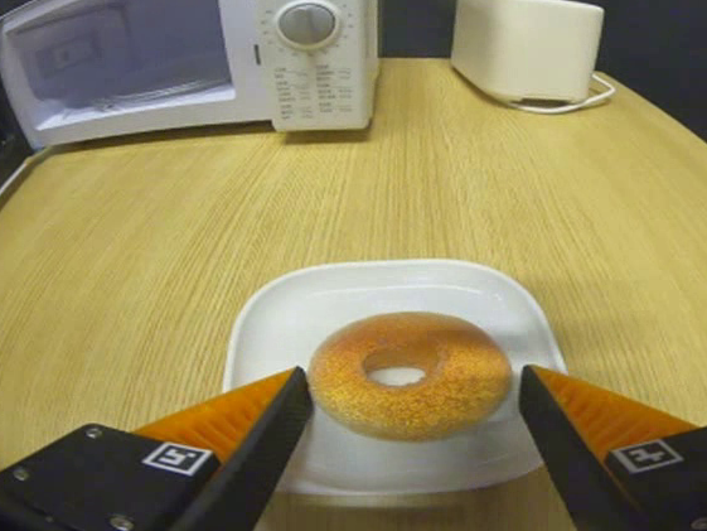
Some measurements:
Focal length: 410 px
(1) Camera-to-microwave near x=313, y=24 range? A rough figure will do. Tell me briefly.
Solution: The depth of the microwave near x=313, y=24 is 238 mm.
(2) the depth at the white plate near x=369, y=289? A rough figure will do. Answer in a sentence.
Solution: The white plate near x=369, y=289 lies at roughly 204 mm from the camera.
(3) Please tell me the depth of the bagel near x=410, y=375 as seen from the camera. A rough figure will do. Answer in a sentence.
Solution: The range from the camera to the bagel near x=410, y=375 is 160 mm.
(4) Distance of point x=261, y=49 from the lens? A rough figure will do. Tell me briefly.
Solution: Point x=261, y=49 is at a depth of 262 mm.
